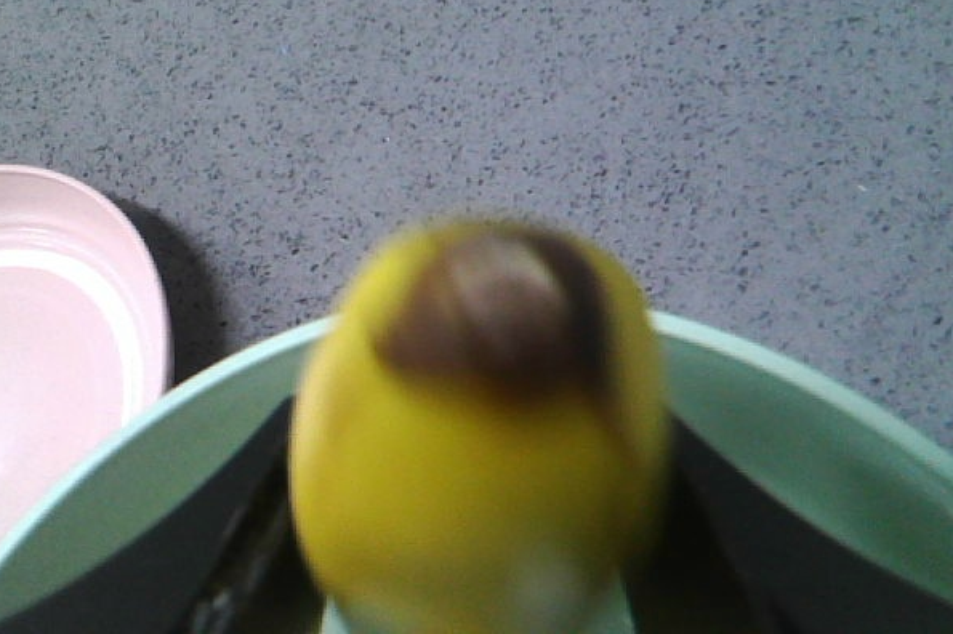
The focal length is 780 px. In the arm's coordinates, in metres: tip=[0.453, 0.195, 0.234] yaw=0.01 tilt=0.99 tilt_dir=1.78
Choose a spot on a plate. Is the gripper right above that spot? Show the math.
Plate: at (53, 298)
Going straight down, the gripper lands at: (463, 446)
Gap right in the image: about -0.169 m
Gap up in the image: about 0.100 m
Image right, in the arm's axes = (cos(yaw), sin(yaw)) = (cos(0.01), sin(0.01)) = (1.000, 0.010)
Image up, in the arm's axes = (-sin(yaw), cos(yaw)) = (-0.010, 1.000)
Move = gap right * image right + gap up * image up = -0.169 * (1.000, 0.010) + 0.100 * (-0.010, 1.000) = (-0.170, 0.098) m
Goal = tip + move = (0.453, 0.195) + (-0.170, 0.098) = (0.283, 0.293) m
Distance to move = sqrt((-0.170)^2 + 0.098^2) = 0.196 m
Lined up (within 0.02 m)? 0.196 >= 0.02, so no
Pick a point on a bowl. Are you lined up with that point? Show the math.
Bowl: at (835, 506)
Going straight down, the gripper lands at: (463, 446)
Gap right in the image: about 0.052 m
Gap up in the image: about -0.007 m
Image right, in the arm's axes = (cos(yaw), sin(yaw)) = (cos(0.01), sin(0.01)) = (1.000, 0.010)
Image up, in the arm's axes = (-sin(yaw), cos(yaw)) = (-0.010, 1.000)
Move = gap right * image right + gap up * image up = 0.052 * (1.000, 0.010) + (-0.007) * (-0.010, 1.000) = (0.052, -0.006) m
Goal = tip + move = (0.453, 0.195) + (0.052, -0.006) = (0.505, 0.189) m
Distance to move = sqrt(0.052^2 + (-0.006)^2) = 0.052 m
Lined up (within 0.02 m)? 0.052 >= 0.02, so no
